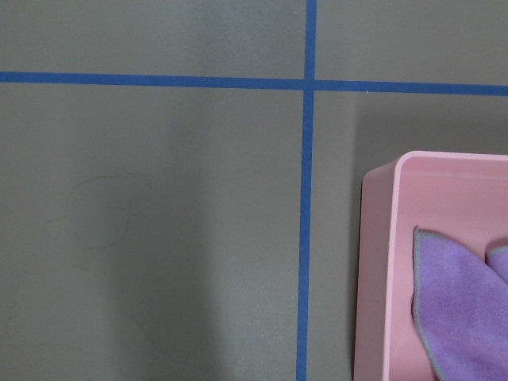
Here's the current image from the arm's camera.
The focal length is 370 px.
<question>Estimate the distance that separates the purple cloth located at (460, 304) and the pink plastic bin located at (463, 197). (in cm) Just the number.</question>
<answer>10.0</answer>
